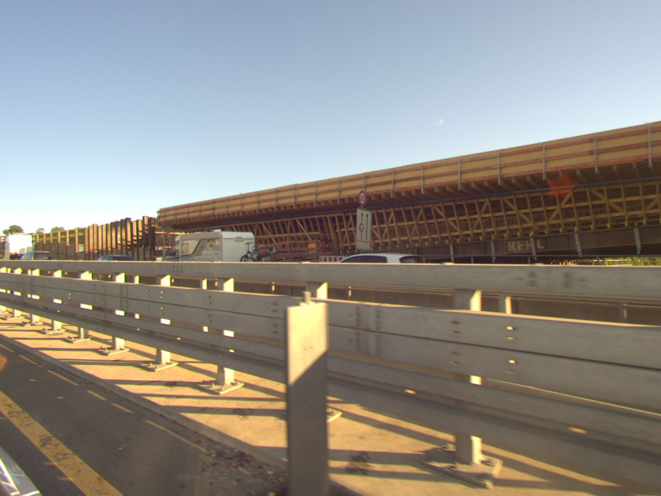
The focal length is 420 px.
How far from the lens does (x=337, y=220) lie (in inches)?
1048

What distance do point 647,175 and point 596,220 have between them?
4309 millimetres

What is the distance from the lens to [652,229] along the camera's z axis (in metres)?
17.0

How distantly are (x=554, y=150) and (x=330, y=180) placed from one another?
11782 millimetres

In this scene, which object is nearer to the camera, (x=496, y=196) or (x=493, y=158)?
(x=493, y=158)

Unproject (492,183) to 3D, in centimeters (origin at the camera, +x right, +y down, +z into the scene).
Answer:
(736, -287, 1909)

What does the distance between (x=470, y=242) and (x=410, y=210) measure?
3.58 m

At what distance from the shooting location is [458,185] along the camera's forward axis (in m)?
20.0

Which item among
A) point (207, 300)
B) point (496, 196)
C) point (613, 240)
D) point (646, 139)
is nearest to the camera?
point (207, 300)

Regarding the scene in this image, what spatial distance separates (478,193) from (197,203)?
873 inches

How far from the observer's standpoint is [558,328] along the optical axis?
6.84 meters

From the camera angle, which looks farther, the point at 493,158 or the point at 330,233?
the point at 330,233

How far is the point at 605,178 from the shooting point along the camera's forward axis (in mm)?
18145

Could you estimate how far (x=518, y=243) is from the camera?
2028 centimetres

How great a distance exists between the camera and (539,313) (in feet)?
7.52

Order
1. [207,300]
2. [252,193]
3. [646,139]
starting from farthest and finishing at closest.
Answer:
[252,193], [646,139], [207,300]

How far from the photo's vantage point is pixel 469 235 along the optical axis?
79.4 ft

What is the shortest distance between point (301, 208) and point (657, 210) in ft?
58.9

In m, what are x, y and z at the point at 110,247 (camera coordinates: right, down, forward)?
(-23.37, -0.10, 44.18)

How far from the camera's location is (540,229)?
65.2 feet

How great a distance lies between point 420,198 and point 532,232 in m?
5.84

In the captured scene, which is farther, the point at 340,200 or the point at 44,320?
the point at 340,200

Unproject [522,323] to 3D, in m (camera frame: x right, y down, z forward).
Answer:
(3.30, 1.26, 7.21)
